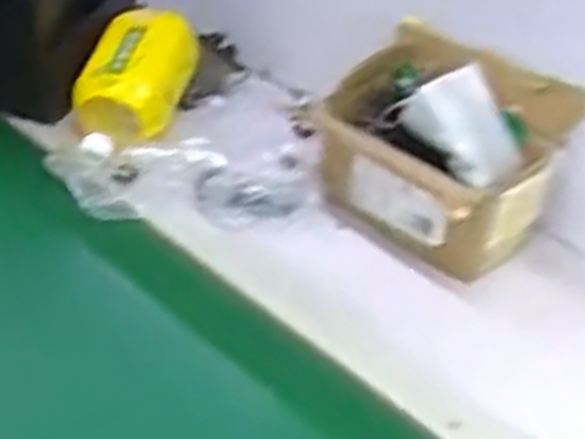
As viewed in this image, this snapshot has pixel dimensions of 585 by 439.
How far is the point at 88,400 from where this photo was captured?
1020 mm

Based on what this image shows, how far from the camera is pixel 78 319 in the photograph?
104.9 cm

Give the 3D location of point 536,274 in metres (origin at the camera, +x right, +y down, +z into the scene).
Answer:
(0.220, 0.050, 0.991)

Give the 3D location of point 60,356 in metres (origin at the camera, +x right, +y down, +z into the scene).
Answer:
(-0.235, 0.140, 1.043)

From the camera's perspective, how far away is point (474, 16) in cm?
130.7

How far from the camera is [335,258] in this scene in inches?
39.03

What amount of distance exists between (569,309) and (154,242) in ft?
1.272

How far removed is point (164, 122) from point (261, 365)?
0.293 meters

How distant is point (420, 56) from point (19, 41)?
427 mm

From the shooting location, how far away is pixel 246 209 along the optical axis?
101.8 centimetres

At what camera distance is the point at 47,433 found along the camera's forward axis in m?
1.022

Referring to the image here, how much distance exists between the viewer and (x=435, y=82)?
0.968 metres

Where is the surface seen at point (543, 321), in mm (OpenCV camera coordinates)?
(214, 88, 941)

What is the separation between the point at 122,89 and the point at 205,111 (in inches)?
5.15

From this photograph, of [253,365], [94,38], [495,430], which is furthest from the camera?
[94,38]

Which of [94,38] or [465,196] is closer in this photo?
[465,196]

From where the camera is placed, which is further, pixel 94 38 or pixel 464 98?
pixel 94 38

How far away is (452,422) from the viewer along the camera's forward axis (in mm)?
852

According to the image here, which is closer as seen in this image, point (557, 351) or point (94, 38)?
point (557, 351)

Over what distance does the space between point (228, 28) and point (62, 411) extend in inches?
21.73

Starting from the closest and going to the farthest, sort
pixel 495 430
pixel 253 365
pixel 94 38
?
pixel 495 430 < pixel 253 365 < pixel 94 38

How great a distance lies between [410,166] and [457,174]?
0.137 ft

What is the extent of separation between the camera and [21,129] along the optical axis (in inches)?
42.90
